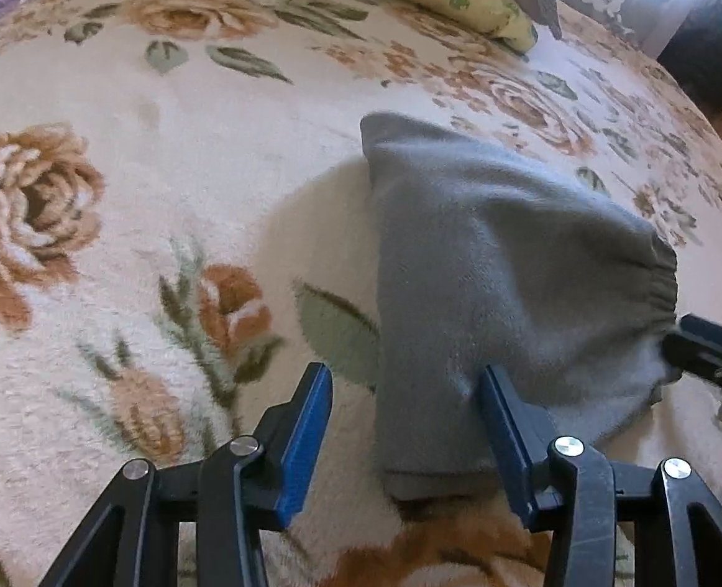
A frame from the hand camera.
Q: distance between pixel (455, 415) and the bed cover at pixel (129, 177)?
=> I get 191 mm.
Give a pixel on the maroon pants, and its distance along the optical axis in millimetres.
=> I don't see the maroon pants anywhere in the frame.
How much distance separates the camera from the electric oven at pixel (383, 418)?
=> No electric oven in view, so I can't say.
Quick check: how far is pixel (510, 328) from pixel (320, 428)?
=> Just about 71 mm.
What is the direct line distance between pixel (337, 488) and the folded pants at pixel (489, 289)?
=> It comes to 89 mm.
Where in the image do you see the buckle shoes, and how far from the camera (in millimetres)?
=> I can't see the buckle shoes here.
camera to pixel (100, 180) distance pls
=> 164 mm, roughly.
